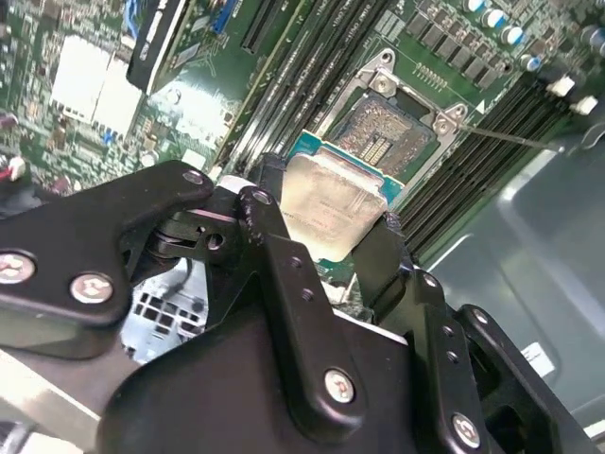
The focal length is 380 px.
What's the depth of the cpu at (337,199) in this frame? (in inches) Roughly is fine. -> 6 in
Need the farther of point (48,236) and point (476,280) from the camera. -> Point (476,280)
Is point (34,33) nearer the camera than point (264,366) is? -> No
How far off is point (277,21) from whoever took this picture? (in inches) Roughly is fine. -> 8 in
